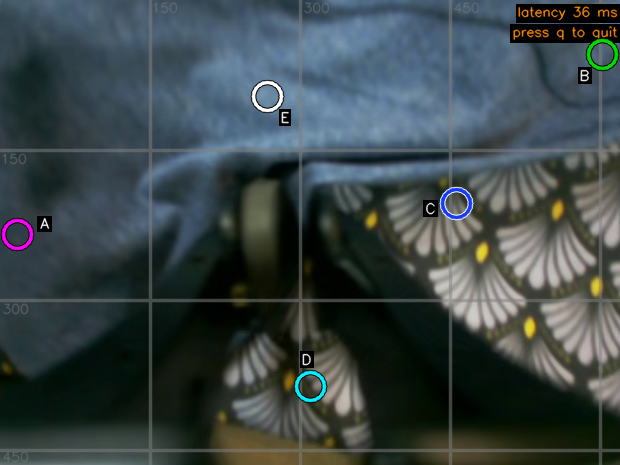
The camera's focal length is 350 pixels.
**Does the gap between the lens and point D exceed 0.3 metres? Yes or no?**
No.

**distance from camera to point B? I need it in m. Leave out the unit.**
0.104

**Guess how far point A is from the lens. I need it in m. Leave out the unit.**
0.096

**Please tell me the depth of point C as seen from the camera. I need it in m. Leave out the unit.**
0.115

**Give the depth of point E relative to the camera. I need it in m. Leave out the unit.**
0.104

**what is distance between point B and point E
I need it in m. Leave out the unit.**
0.097

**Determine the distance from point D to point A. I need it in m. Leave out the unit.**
0.099

